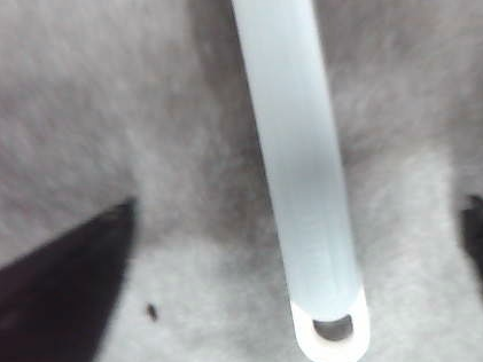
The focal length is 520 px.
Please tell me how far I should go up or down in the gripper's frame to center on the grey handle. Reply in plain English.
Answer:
In the tool frame, the up-or-down offset from the tool line to the grey handle is 3.0 centimetres up.
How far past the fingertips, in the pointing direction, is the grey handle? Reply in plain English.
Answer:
Along where the gripper points, the separation between its tips and the grey handle is 0.5 centimetres.
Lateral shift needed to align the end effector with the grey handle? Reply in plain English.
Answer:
The left/right gap between the gripper fingers and the grey handle measures 0.4 centimetres left.
